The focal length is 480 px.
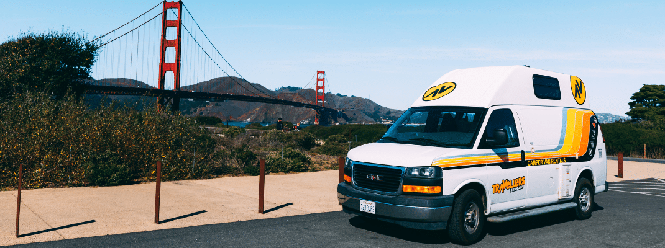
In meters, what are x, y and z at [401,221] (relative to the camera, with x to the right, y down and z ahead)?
(0.92, 1.31, 6.36)

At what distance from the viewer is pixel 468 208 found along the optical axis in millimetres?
6629

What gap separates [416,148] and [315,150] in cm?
1905

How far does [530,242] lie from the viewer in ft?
22.2

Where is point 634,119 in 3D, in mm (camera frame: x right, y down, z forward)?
(37373, -499, 58812)

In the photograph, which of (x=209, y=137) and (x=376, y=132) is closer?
(x=209, y=137)

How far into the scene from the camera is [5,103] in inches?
520

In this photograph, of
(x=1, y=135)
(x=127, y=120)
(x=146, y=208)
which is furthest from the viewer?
(x=127, y=120)

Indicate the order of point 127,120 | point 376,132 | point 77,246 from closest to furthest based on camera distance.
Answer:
point 77,246, point 127,120, point 376,132

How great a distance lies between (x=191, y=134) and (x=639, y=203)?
39.8ft

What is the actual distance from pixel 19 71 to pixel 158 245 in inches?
890

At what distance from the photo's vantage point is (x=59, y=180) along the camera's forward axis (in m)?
11.2

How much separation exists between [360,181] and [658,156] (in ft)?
96.7

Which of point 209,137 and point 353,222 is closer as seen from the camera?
point 353,222

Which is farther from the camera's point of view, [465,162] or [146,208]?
[146,208]

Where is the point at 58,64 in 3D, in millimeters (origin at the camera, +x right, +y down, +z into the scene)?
(-15256, -3342, 26516)

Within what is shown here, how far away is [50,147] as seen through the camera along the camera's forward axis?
11.5 m

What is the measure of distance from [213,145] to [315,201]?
7.67m

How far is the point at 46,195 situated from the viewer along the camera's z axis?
9883 mm

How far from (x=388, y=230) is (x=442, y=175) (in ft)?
5.44

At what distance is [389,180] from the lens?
649cm

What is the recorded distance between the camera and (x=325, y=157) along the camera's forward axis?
23141 mm

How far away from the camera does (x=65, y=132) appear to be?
11781 mm
